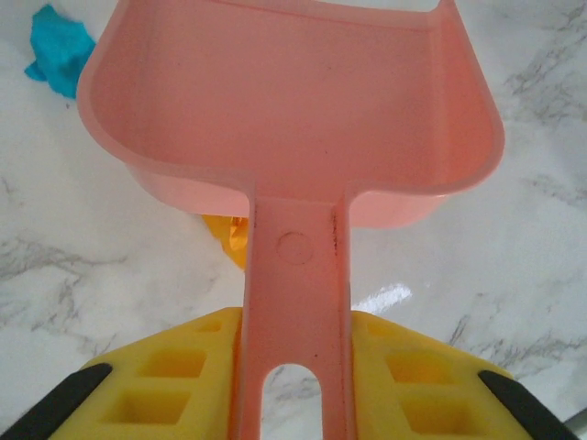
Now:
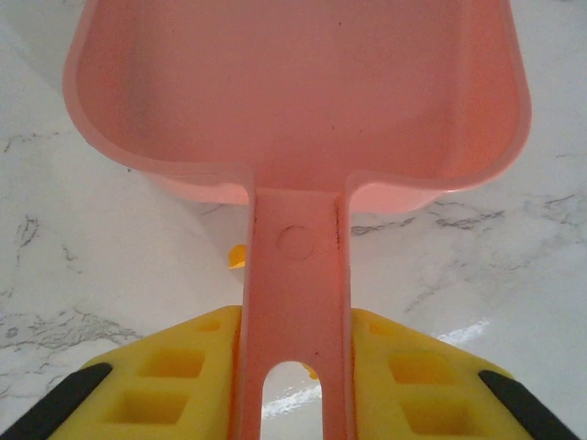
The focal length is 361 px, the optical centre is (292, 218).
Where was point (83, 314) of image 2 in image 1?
[28, 243]
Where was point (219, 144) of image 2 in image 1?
[156, 77]
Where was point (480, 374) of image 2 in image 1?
on the gripper
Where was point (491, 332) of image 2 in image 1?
[389, 242]
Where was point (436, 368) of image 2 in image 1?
on the gripper
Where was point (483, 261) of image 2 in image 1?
hidden
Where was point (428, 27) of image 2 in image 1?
out of view
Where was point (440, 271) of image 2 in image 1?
hidden
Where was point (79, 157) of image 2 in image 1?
[15, 93]
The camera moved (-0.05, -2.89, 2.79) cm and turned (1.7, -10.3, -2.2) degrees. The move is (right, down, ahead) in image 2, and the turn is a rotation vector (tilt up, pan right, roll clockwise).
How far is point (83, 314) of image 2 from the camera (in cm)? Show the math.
In image 1: (28, 243)
Lens distortion: small
With the camera's turn undone = (28, 243) rotated by (-1.7, 10.3, 2.2) degrees = (116, 243)
Shift in y = 243 - 314 = -71 px
Pixels from centre = 243 - 218 = 25 px
Depth = (focal length · move down - pixels from centre · move ahead) / shift = (361 · (-2.89) - 25 · 2.79) / (-71) = (-1043.29 - 69.75) / (-71) = -1113.04 / (-71) = 15.7 cm
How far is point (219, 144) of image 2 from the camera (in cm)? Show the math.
In image 1: (156, 77)
Lens distortion: small
With the camera's turn undone = (156, 77) rotated by (-1.7, 10.3, 2.2) degrees = (232, 92)
Shift in y = 92 - 144 = -52 px
Pixels from centre = 92 - 218 = -126 px
Depth = (focal length · move down - pixels from centre · move ahead) / shift = (361 · (-2.89) - (-126) · 2.79) / (-52) = (-1043.29 - (-351.54)) / (-52) = -691.75 / (-52) = 13.3 cm
